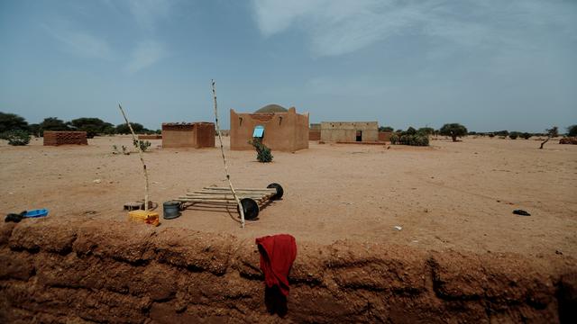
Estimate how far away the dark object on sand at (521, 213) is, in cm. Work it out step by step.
Edge pixels: (512, 211), (530, 214)
Actual size ≈ 33.4 cm
Apparent size = √((530 - 512)² + (214 - 211)²) = 18 px
Focal length ≈ 280 px
Depth = focal length · actual size / apparent size = 280 · 33.4 / 18 = 519.6 cm
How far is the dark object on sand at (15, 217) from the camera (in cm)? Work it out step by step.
Edge pixels: (4, 219), (24, 216)
Actual size ≈ 22.5 cm
Apparent size = √((24 - 4)² + (219 - 216)²) = 20 px
Depth = focal length · actual size / apparent size = 280 · 22.5 / 20 = 315.0 cm
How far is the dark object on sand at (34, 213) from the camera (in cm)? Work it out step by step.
Edge pixels: (23, 214), (49, 212)
Actual size ≈ 39.9 cm
Apparent size = √((49 - 23)² + (214 - 212)²) = 26 px
Depth = focal length · actual size / apparent size = 280 · 39.9 / 26 = 429.7 cm
